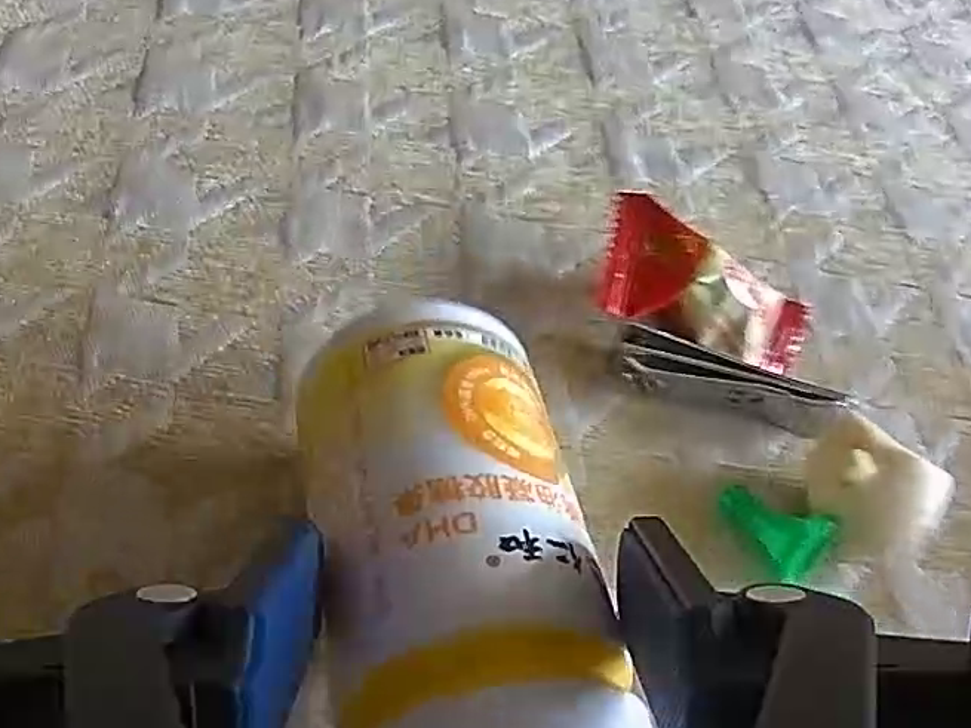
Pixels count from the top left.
<question>Would the candy wrapper go between two walls 40 mm apart? Answer yes or no.</question>
<answer>yes</answer>
<question>How far apart are the candy wrapper at (667, 273) and the white bottle at (494, 715) in real space, point to point? Give it in mm. Roughly is fine.</question>
<answer>152</answer>
<question>Need to know the nearer one: the white bottle or the candy wrapper.</question>
<answer>white bottle</answer>
